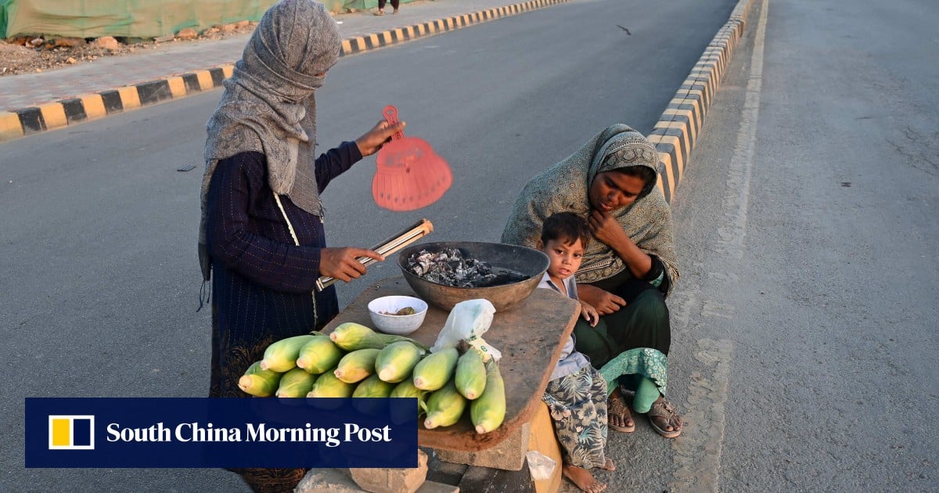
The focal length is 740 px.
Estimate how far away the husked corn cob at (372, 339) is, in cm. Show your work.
Opposite edges: (330, 340), (415, 340)
Physical size: about 22.3 cm
Size in pixels = 415 - 330 = 85 px
Distance from the camera = focal length * physical size / size in pixels = 740 * 22.3 / 85 = 194.1 cm
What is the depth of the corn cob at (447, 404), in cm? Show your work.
Opposite edges: (424, 426), (465, 399)
Physical size: about 11.5 cm
Size in pixels = sqrt((465 - 424)^2 + (426 - 399)^2) = 49 px
Distance from the camera = focal length * physical size / size in pixels = 740 * 11.5 / 49 = 173.7 cm
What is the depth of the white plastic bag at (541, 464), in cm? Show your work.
Opposite edges: (527, 463), (557, 463)
Physical size: about 9.4 cm
Size in pixels = 557 - 527 = 30 px
Distance from the camera = focal length * physical size / size in pixels = 740 * 9.4 / 30 = 231.9 cm
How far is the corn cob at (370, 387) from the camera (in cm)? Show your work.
Opposite edges: (355, 387), (394, 386)
Physical size: about 9.3 cm
Size in pixels = sqrt((394 - 355)^2 + (387 - 386)^2) = 39 px
Distance from the camera = focal length * physical size / size in pixels = 740 * 9.3 / 39 = 176.5 cm
